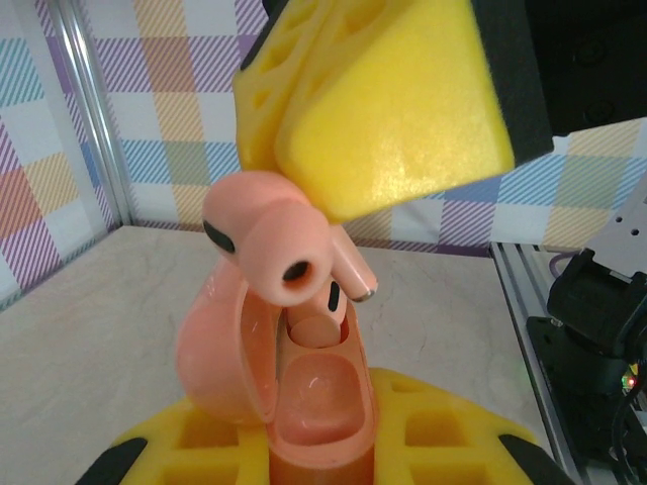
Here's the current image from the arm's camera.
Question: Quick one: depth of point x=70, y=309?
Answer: About 0.566m.

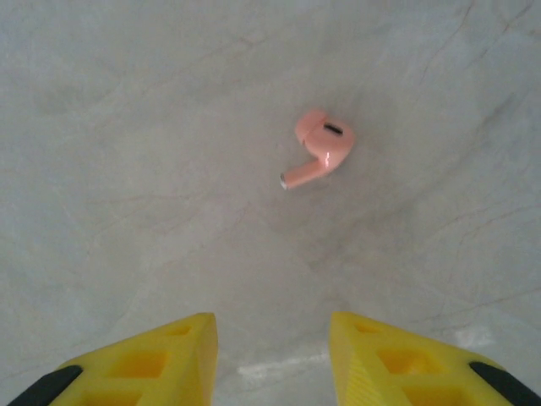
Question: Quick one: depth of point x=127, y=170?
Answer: About 0.151m.

